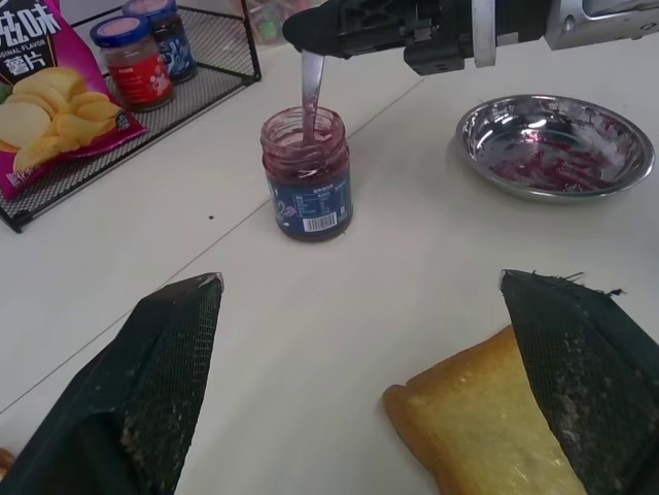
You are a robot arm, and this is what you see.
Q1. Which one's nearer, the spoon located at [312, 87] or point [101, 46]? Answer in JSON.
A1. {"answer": "spoon located at [312, 87]"}

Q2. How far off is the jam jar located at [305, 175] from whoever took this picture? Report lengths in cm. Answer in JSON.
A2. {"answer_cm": 25.1}

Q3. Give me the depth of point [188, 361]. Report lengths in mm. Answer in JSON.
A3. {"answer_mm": 78}

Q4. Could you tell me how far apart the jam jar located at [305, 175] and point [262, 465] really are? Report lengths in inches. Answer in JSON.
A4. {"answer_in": 6.3}

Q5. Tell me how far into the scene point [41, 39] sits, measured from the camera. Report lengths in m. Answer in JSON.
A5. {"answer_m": 0.312}

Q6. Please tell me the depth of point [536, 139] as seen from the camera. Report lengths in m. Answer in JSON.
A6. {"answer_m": 0.341}

